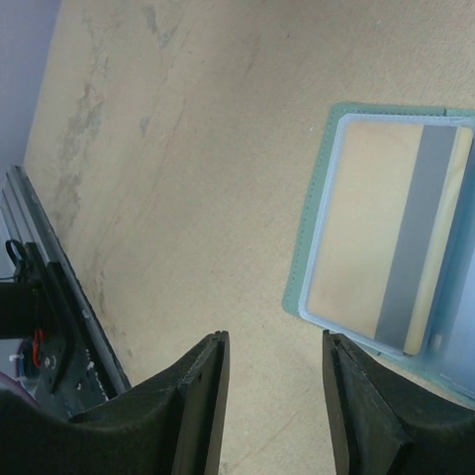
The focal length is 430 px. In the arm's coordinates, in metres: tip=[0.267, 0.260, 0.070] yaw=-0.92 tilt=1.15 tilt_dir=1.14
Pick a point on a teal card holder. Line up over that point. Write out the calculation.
Teal card holder: pixel (312, 212)
Spot straight below the gripper: (372, 343)
Error right in the picture ≈ -0.029 m
Error up in the picture ≈ 0.064 m
Picture right, in the arm's axes = (cos(yaw), sin(yaw)) = (cos(-0.92), sin(-0.92)) = (0.606, -0.796)
Picture up, in the arm's axes = (-sin(yaw), cos(yaw)) = (0.796, 0.606)
Move = error right · picture right + error up · picture up = -0.029 · (0.606, -0.796) + 0.064 · (0.796, 0.606) = (0.033, 0.062) m
Target = tip + move = (0.267, 0.260) + (0.033, 0.062) = (0.300, 0.322) m
Length of the move = √(0.033² + 0.062²) = 0.070 m
Lined up before moving (within 0.02 m)? 0.070 ≥ 0.02, so no
